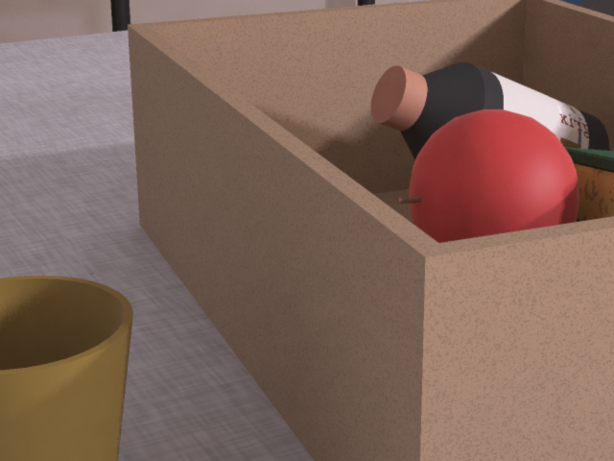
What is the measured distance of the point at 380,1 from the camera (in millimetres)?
3143

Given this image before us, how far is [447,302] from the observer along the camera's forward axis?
368 millimetres

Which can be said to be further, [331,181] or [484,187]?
[484,187]

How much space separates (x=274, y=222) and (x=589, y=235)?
0.149 m

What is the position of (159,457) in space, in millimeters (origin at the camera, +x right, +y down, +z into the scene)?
(-58, 90, 486)

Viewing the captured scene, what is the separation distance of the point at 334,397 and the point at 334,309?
3.5cm

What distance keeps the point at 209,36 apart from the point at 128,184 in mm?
144

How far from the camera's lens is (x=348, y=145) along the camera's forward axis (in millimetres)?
758

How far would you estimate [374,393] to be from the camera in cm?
41.2

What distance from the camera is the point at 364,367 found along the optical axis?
0.418 m

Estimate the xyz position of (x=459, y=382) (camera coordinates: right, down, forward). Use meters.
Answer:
(0.047, 0.047, 0.379)

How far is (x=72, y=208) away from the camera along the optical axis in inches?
30.05

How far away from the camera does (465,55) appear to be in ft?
2.515

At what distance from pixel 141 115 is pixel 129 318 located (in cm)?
28.6

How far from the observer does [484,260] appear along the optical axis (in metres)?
0.368

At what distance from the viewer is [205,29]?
701mm

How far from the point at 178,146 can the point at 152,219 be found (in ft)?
0.303

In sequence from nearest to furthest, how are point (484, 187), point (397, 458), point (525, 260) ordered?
point (525, 260) < point (397, 458) < point (484, 187)

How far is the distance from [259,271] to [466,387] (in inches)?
6.16

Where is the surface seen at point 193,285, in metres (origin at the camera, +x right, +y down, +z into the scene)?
(-0.058, 0.028, 0.630)

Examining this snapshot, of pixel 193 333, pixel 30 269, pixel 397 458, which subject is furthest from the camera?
pixel 30 269

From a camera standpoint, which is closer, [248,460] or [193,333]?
[248,460]
